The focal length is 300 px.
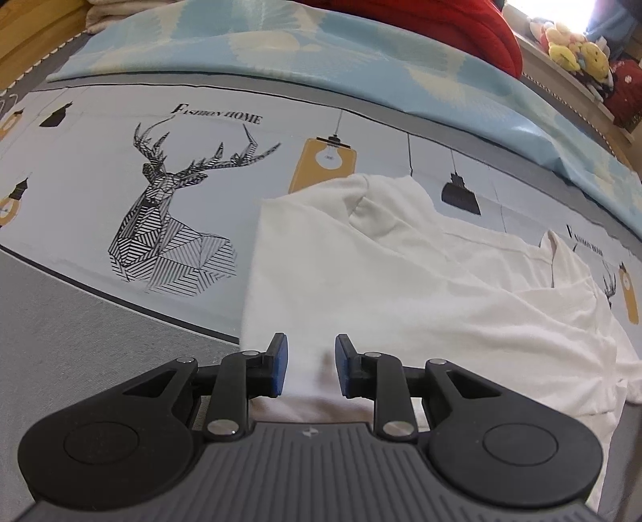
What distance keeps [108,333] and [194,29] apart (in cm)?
55.6

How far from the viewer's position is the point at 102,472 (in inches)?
1.47

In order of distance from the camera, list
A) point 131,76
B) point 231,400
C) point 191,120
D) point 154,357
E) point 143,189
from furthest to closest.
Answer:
point 131,76 → point 191,120 → point 143,189 → point 154,357 → point 231,400

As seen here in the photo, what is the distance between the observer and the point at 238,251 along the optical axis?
0.804 feet

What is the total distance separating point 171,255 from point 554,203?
21.96 inches

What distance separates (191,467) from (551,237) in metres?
0.466

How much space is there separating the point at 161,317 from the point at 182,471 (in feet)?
0.617

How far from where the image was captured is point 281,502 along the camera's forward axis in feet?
0.132

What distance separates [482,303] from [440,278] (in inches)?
1.94

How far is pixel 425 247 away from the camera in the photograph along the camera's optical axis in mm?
271

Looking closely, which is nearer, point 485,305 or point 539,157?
point 485,305

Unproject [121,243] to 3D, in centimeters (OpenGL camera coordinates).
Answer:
(-17.4, 2.3, -23.0)

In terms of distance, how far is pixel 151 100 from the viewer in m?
0.332

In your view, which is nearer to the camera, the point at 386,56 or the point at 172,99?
the point at 172,99

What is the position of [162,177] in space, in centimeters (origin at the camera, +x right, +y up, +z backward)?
(-15.5, 9.4, -26.9)

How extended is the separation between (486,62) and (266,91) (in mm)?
480

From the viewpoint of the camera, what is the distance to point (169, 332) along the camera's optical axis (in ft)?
0.669

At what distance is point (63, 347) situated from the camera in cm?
17.7

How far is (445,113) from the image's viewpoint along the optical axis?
402mm

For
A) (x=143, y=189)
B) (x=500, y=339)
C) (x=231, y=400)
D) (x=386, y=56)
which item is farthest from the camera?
(x=386, y=56)

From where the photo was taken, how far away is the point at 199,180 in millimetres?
274

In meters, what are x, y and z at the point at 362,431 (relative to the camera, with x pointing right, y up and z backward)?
(0.011, -0.037, -0.060)

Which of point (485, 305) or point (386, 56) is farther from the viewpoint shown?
point (386, 56)
